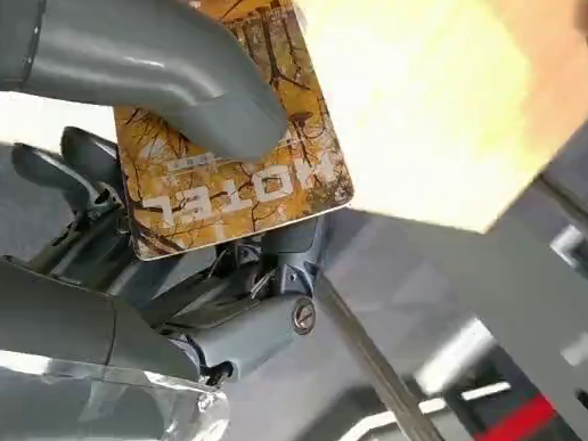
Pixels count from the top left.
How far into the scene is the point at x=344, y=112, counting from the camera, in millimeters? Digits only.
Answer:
334
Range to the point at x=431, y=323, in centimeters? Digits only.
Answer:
292
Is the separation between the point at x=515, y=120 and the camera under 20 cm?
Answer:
No.
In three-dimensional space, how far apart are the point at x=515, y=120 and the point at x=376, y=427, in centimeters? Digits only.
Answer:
275
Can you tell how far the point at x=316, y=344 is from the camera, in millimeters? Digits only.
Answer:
2323
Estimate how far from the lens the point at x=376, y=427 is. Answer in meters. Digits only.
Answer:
2.87
